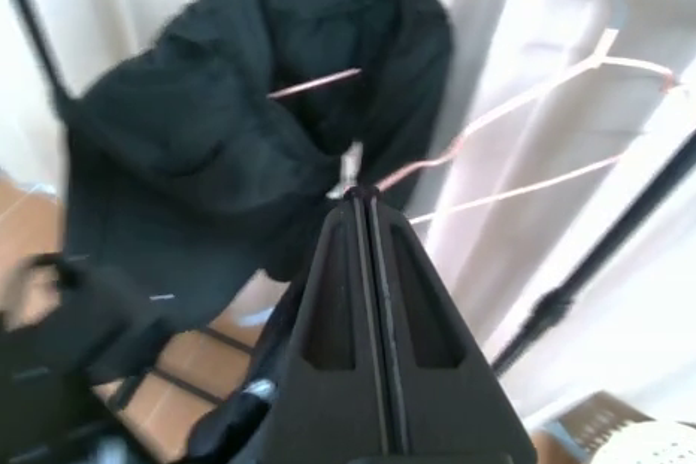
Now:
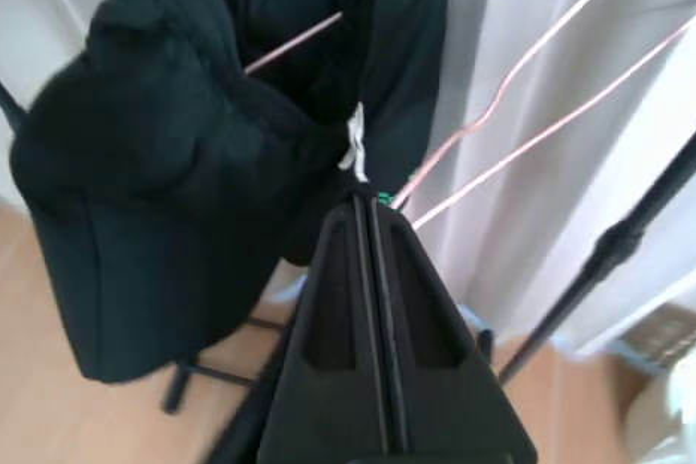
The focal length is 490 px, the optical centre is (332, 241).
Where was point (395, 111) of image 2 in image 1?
[388, 160]
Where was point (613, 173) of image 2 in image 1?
[564, 255]
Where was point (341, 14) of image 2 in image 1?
[359, 70]
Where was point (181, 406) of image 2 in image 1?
[130, 404]
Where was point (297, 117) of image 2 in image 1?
[304, 141]
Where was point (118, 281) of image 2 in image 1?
[118, 249]
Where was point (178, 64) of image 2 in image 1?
[219, 78]
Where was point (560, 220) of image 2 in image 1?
[515, 290]
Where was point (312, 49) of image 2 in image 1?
[328, 93]
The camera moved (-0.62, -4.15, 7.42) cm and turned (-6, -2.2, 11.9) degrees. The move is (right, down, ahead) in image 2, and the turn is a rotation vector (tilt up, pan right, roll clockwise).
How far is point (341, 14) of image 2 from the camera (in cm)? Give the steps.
In image 1: (359, 70)
Lens distortion: small
Without the rotation = (359, 70) rotated by (6, 2.2, -11.9) degrees = (336, 6)
Disparity in y = 6 − 14 = -8 px, too small to triangulate
Depth ≈ 45.5 cm
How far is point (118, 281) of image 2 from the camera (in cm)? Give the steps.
In image 1: (118, 249)
Lens distortion: small
Without the rotation = (118, 249) rotated by (6, 2.2, -11.9) degrees = (141, 240)
Disparity in y = 240 − 281 = -41 px
Pixels from centre = 240 − 241 = -1 px
Depth = (focal length × move down − pixels from centre × move ahead) ÷ disparity = (490 × (-4.15) − (-1) × 7.42) ÷ (-41) = (-2033.5 − (-7.42)) ÷ (-41) = -2026.08 ÷ (-41) = 49.4 cm
